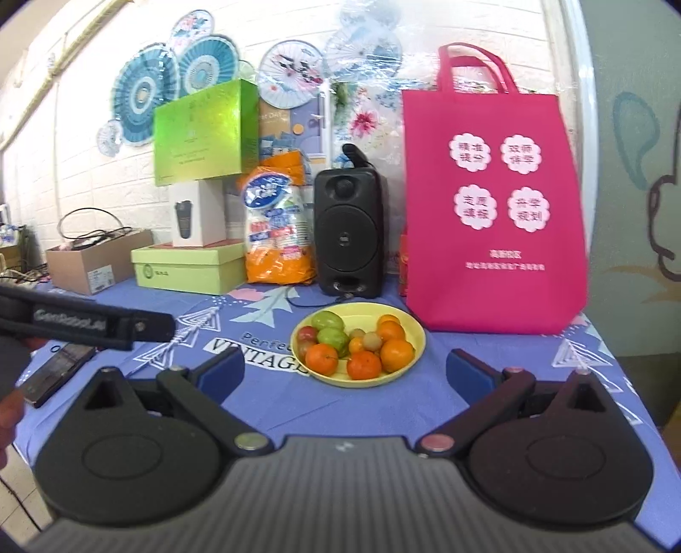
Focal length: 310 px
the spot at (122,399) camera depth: 60 mm.
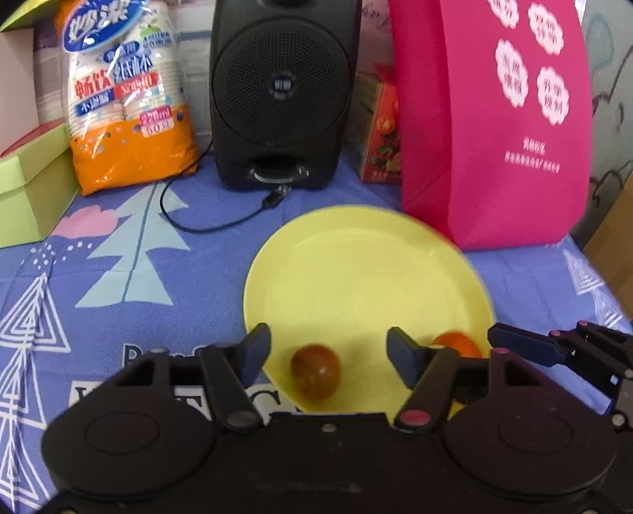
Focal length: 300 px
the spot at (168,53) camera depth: 211 mm.
